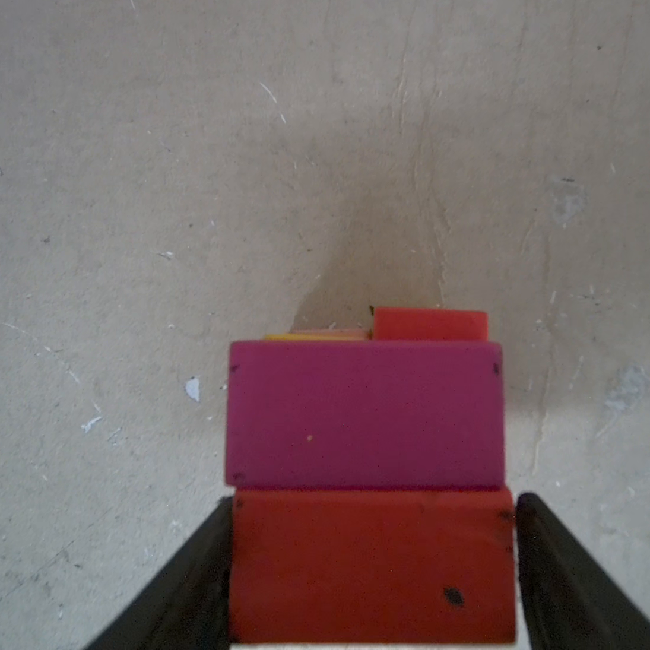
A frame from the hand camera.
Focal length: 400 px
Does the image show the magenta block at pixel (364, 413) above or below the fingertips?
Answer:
above
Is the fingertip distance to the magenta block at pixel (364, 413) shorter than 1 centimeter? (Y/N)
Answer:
N
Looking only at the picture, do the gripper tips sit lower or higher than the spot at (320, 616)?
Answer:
higher
